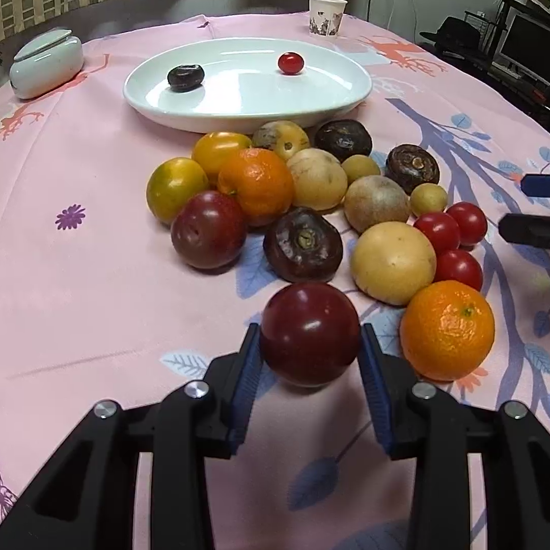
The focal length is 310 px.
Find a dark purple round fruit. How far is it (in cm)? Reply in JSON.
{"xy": [310, 324], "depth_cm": 10.1}
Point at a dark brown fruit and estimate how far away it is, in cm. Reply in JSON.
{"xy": [302, 246], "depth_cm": 15.9}
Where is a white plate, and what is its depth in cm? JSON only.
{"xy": [245, 91], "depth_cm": 29.4}
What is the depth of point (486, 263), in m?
0.190
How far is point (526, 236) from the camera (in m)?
0.145
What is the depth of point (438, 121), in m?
0.322
